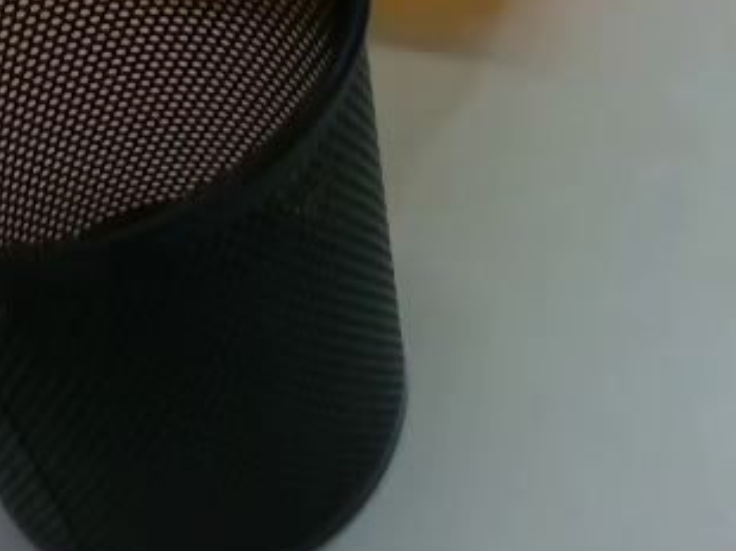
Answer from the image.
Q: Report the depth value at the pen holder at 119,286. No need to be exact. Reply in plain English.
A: Around 17 centimetres.
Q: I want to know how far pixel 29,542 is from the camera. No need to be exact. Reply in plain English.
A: 26 centimetres from the camera.
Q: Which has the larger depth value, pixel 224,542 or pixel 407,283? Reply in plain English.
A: That's pixel 407,283.
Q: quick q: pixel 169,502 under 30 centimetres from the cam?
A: yes
